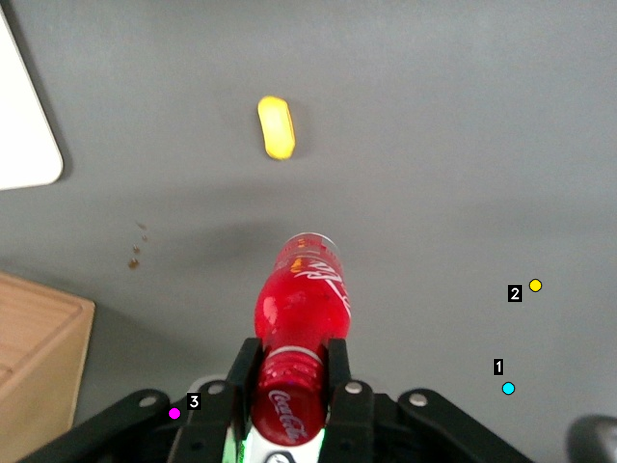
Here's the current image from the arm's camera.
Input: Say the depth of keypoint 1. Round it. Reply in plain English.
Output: The depth is 70 centimeters.
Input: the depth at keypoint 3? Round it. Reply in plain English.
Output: The camera is 10 centimeters from keypoint 3.
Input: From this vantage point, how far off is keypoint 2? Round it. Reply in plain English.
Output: 62 centimeters.
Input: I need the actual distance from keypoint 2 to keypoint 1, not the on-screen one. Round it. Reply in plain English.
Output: I'd say 23 centimeters.
